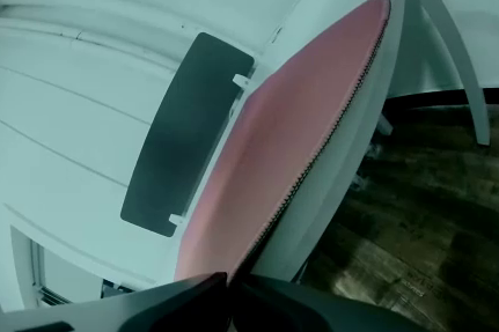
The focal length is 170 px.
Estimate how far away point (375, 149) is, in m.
0.777
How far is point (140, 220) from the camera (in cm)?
64.8
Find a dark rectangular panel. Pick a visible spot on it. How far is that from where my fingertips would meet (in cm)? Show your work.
Where the fingertips would meet: pixel (217, 269), depth ~ 10.7 cm
Dark rectangular panel: pixel (181, 134), depth ~ 60.1 cm
Ahead = object depth - fingertip depth = 60.1 - 10.7 = 49.4 cm
Right of the fingertips ~ -16.2 cm
Down from the fingertips ~ -24.2 cm
Total distance = sqrt(ahead**2 + right**2 + down**2) = sqrt(49.4**2 + (-16.2)**2 + (-24.2)**2) = 57.3 cm
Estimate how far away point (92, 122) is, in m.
0.579
